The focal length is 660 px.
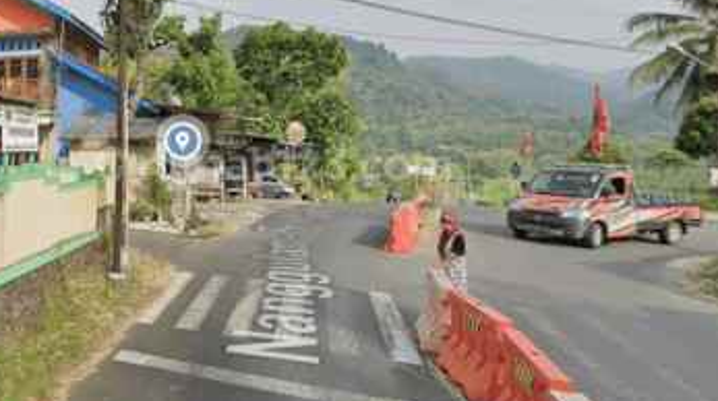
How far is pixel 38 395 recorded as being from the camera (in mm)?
6273

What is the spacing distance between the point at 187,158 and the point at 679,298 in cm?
947

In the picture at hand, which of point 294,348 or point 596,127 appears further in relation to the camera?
point 596,127

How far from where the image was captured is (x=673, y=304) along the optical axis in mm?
11250

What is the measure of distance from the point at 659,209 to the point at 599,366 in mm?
11645

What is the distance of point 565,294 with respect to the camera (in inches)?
454

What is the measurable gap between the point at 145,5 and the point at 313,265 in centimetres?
1429

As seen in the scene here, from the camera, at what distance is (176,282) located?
1198cm

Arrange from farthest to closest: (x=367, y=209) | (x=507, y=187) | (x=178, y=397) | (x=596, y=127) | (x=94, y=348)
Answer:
(x=507, y=187) > (x=596, y=127) > (x=367, y=209) > (x=94, y=348) > (x=178, y=397)

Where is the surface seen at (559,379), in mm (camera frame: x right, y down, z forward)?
(1397, 1279, 5089)

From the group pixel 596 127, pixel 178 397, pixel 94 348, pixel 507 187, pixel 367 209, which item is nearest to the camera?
pixel 178 397

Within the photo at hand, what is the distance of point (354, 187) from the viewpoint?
43.2m

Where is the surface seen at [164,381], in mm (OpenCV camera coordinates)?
(-2101, 1912, 6893)

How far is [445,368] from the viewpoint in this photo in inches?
303

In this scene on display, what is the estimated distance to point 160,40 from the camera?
25.9 meters

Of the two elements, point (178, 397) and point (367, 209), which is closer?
point (178, 397)

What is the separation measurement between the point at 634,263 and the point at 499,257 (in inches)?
108

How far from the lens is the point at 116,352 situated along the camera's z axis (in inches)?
310

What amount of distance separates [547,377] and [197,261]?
404 inches

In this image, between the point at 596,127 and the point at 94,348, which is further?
the point at 596,127

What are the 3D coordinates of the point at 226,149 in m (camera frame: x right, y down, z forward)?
(-6.69, -2.52, 31.83)

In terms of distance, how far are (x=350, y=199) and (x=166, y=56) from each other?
46.4 ft

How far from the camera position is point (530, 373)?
214 inches
